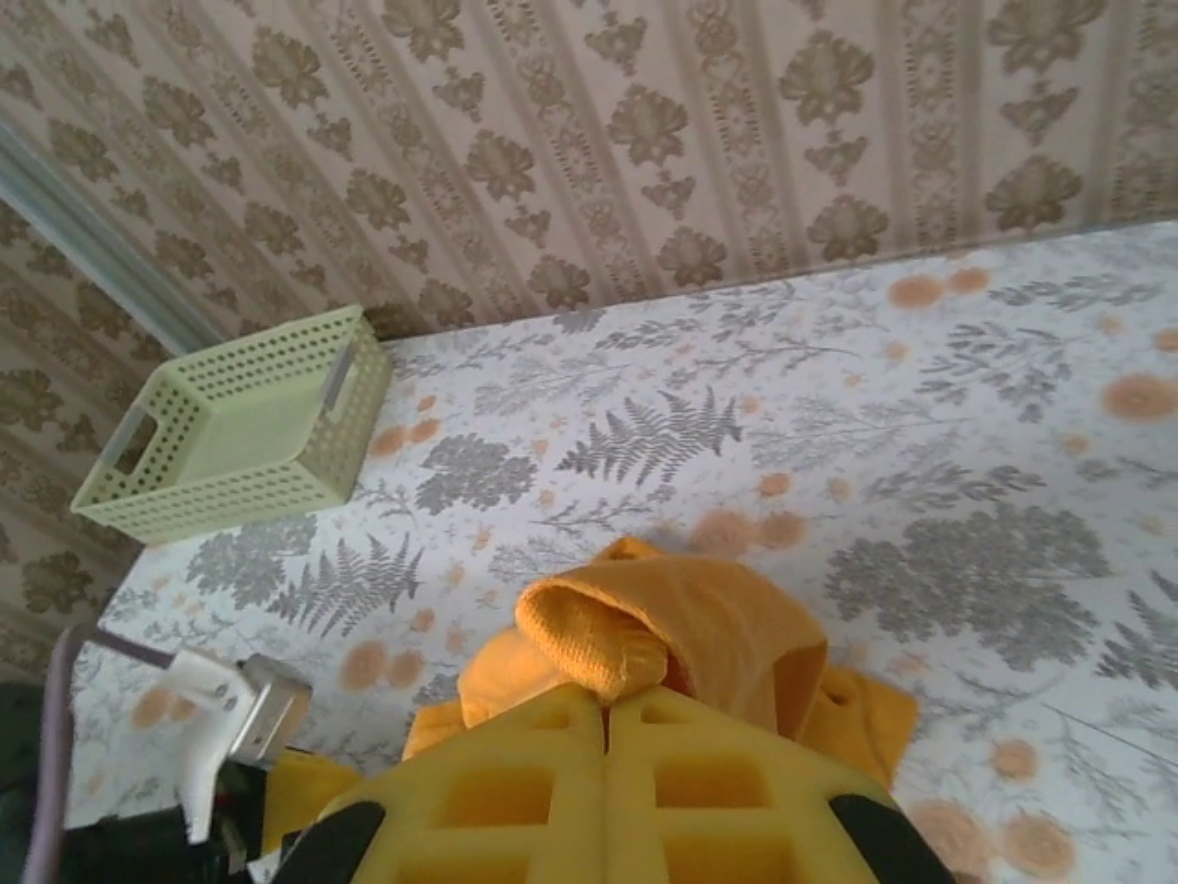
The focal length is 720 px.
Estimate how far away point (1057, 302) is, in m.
0.52
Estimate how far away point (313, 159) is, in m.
0.68
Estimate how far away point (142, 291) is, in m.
0.84
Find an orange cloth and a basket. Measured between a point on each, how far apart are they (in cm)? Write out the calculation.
Orange cloth: pixel (639, 617), depth ≈ 8.7 cm
Basket: pixel (254, 424), depth ≈ 81.7 cm
Difference in the image plane ≈ 39.5 cm
Depth difference = 81.7 − 8.7 = 73.0 cm
Distance = √(difference in the image plane² + depth difference²) = √(39.5² + 73.0²) = 83.0 cm
